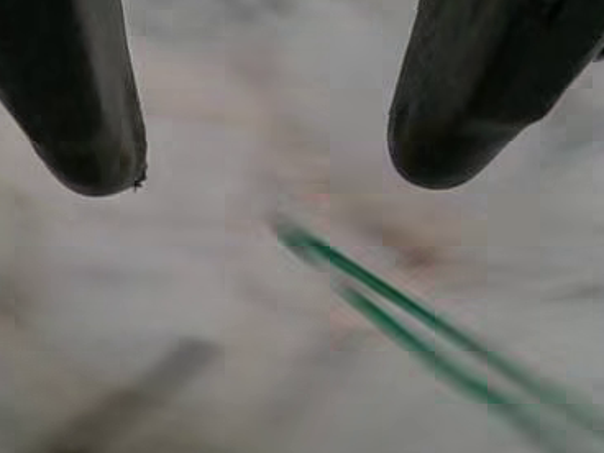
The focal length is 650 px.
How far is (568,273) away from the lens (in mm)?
819

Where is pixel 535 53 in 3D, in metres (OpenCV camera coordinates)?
(0.023, -0.018, 0.070)

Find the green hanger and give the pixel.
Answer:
[489,383]

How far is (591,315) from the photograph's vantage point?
0.84m

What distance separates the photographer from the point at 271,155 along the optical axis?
0.77m

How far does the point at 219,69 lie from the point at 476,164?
665 mm

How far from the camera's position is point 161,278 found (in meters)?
0.84

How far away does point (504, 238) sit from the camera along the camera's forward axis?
80.4 cm

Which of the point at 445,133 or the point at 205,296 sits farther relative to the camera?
the point at 205,296

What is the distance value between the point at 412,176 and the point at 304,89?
649 mm

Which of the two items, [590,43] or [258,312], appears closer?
[590,43]

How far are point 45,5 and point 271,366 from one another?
85.7 cm

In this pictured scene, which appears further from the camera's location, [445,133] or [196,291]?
[196,291]

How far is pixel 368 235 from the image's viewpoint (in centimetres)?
79.9

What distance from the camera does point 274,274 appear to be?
82.4cm

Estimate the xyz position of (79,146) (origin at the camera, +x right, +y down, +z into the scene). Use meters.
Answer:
(-0.027, -0.010, 0.078)

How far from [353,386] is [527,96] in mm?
851

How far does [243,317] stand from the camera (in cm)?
85.6
